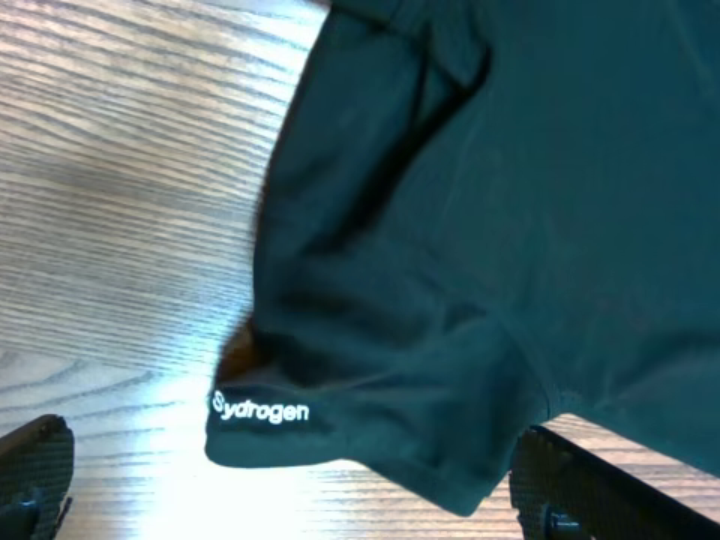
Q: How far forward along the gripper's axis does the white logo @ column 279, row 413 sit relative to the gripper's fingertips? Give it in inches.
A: Approximately 4.4in
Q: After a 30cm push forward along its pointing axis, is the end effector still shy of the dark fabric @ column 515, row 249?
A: No
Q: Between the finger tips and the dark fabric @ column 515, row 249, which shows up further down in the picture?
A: The finger tips
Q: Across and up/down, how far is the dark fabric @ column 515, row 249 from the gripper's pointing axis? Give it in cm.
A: Right 10.6cm / down 2.1cm
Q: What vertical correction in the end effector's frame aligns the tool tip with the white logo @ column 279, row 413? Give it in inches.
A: Down 3.7in
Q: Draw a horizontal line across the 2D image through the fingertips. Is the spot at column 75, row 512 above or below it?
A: Below
